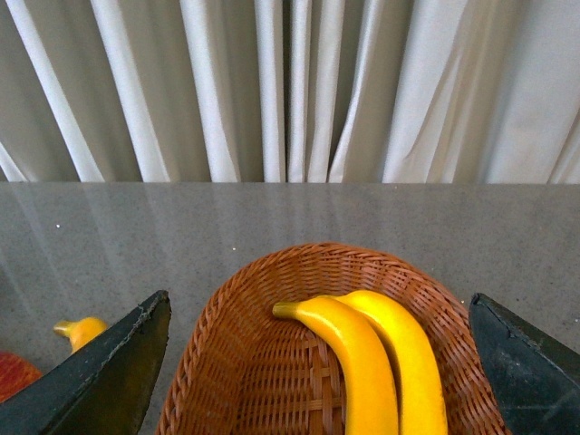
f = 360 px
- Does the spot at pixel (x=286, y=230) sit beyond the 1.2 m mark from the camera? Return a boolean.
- False
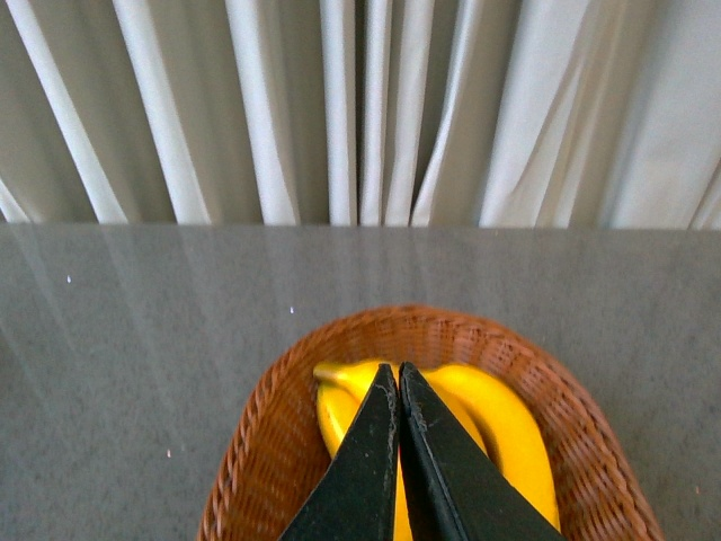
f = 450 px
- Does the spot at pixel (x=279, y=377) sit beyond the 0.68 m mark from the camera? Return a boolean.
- False
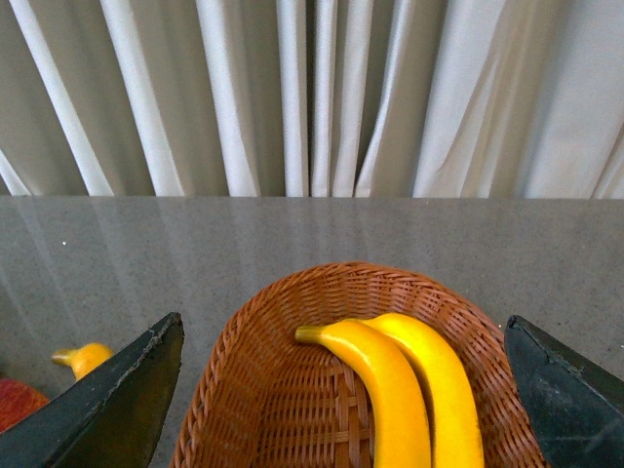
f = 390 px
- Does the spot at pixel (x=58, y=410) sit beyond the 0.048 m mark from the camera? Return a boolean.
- True
